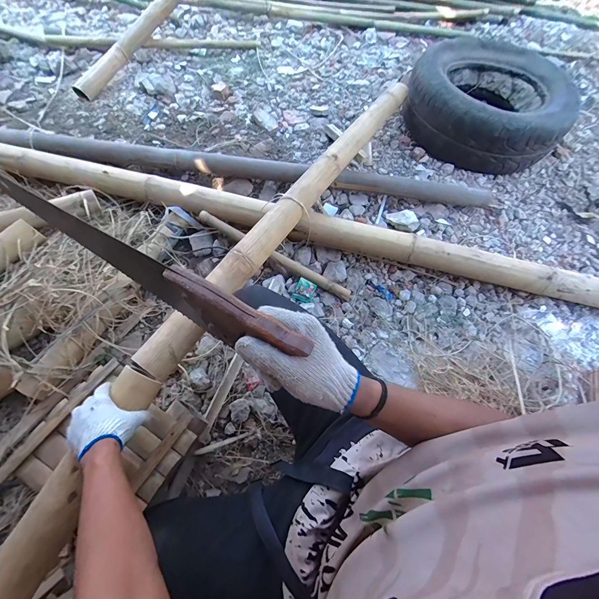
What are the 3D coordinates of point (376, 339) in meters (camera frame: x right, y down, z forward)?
(0.225, 0.117, 0.885)

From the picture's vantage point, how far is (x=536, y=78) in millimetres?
1136

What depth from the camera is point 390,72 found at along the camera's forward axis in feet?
4.508

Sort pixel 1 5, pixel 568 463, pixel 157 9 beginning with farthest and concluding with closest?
1. pixel 1 5
2. pixel 157 9
3. pixel 568 463

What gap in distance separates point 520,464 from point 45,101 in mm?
1798

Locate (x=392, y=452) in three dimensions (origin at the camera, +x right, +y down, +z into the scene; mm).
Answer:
(136, 223, 441)

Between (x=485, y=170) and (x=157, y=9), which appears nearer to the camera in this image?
(x=485, y=170)

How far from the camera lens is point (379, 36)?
1454 mm

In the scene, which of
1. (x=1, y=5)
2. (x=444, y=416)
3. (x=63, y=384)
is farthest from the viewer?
(x=1, y=5)

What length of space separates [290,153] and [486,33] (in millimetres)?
1265

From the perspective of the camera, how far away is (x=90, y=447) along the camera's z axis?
47.6 centimetres

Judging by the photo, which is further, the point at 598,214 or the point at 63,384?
the point at 598,214

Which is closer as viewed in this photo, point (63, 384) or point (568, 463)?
point (568, 463)

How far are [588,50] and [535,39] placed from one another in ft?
0.867

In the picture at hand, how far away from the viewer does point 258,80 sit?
1367mm

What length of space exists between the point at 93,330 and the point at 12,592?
0.503 m

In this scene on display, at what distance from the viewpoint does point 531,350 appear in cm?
86.0

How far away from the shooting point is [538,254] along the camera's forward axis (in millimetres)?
1019

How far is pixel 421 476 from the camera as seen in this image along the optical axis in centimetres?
28.5

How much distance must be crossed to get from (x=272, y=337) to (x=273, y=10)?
196.1 centimetres

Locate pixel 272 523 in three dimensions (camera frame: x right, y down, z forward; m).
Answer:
(-0.041, 0.337, 0.456)

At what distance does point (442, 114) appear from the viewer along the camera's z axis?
103.6 centimetres

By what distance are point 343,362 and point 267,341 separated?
92mm
